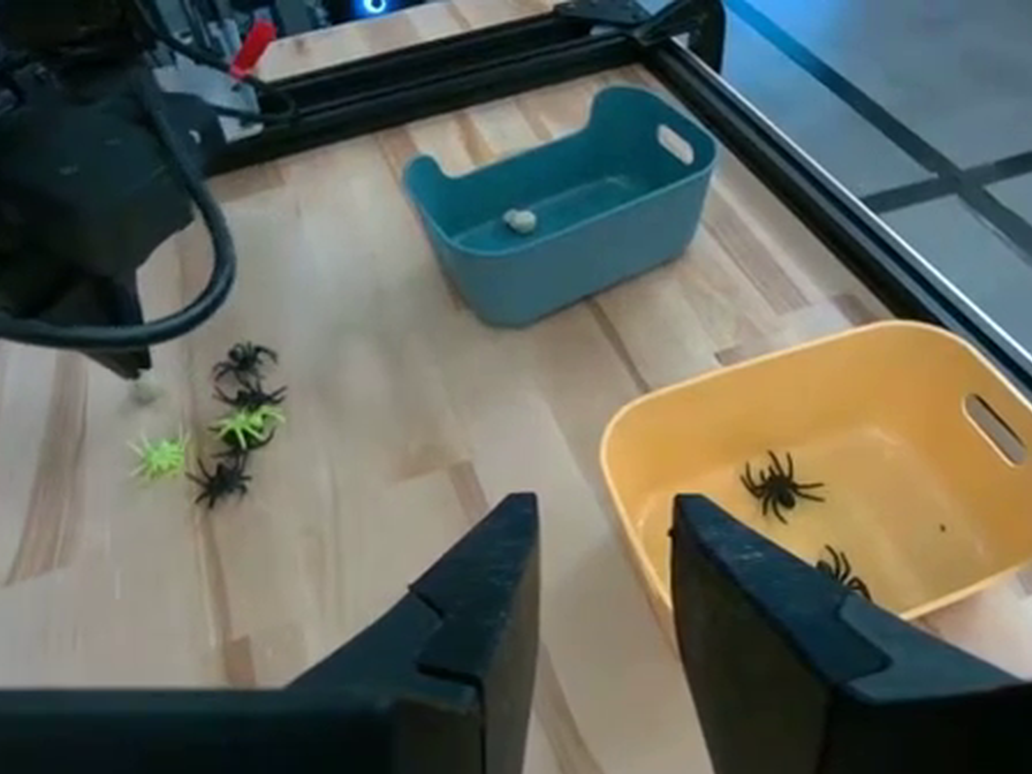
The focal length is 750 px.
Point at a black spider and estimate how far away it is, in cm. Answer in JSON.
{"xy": [775, 487], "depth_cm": 31.7}
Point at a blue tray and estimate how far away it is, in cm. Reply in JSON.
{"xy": [611, 183], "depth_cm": 45.9}
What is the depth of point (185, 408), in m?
0.38
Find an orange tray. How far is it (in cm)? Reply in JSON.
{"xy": [904, 425], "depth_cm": 32.1}
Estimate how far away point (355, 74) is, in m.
0.55
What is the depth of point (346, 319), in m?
0.41
